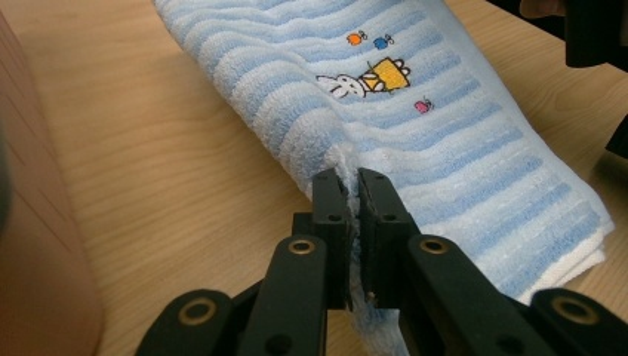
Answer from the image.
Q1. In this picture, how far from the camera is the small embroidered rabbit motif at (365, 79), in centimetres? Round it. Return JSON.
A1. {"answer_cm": 19}

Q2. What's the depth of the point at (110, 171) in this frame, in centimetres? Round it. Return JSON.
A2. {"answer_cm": 17}

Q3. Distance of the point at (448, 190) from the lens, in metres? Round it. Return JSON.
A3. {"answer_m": 0.17}

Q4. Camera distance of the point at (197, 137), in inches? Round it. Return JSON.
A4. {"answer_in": 7}

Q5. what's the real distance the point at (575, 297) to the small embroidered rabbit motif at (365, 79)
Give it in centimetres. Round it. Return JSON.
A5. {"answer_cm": 16}

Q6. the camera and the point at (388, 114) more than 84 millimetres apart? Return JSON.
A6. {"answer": true}

